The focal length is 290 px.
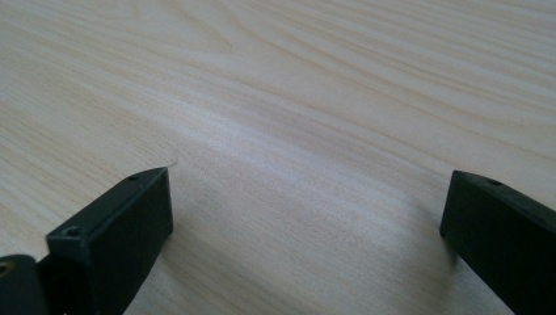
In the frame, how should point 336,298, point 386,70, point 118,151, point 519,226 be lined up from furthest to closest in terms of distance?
point 386,70 > point 118,151 > point 336,298 > point 519,226

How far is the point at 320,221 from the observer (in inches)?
3.89

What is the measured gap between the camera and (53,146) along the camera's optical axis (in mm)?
112

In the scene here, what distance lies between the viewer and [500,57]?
0.443 feet

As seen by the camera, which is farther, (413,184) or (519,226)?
(413,184)

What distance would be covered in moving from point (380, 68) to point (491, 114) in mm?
50

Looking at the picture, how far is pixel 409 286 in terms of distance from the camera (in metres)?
0.089

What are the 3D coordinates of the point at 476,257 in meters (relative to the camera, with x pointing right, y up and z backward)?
(0.051, -0.026, -0.072)

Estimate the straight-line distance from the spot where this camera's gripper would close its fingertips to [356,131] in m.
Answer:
0.029

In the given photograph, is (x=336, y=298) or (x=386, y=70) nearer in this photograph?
(x=336, y=298)

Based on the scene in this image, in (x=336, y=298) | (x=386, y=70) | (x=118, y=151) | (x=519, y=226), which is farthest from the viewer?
(x=386, y=70)

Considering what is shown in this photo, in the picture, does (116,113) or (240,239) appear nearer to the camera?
(240,239)

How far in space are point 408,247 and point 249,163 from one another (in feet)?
0.205

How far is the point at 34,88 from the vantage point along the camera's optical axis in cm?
12.6

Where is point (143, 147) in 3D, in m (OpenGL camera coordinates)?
(-0.053, 0.004, -0.112)

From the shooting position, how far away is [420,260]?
9.2 centimetres

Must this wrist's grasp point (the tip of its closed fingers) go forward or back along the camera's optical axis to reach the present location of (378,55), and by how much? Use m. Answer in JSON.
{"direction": "forward", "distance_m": 0.023}

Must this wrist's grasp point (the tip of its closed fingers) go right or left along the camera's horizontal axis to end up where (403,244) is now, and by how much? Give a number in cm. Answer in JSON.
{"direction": "right", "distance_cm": 3.3}

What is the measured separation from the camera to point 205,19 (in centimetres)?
14.8

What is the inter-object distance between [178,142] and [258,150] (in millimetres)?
32

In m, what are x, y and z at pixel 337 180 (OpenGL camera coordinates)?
(0.022, -0.009, -0.106)

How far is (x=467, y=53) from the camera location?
136 millimetres

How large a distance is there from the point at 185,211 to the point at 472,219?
0.087m

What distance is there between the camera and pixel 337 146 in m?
0.112

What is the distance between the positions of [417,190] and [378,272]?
0.110ft

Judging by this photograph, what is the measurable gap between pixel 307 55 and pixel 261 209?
0.078 m

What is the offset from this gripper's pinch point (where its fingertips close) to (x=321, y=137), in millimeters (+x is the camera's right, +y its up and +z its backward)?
(9, 15, -2)
